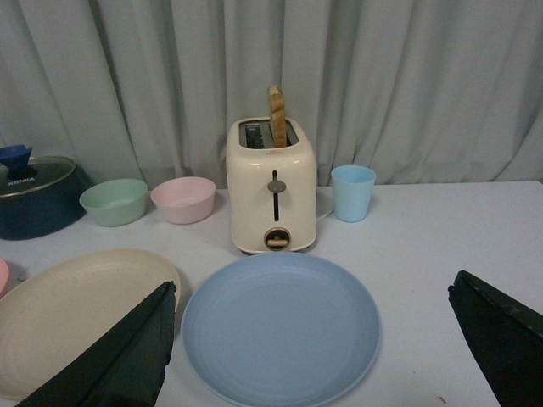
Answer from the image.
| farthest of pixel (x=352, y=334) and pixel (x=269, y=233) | Pixel (x=269, y=233). |
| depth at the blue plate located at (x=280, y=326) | 40.4 centimeters. |
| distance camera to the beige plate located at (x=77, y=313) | 42.9 centimeters. |
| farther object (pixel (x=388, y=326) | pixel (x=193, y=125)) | Pixel (x=193, y=125). |
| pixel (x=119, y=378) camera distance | 7.5 centimeters. |
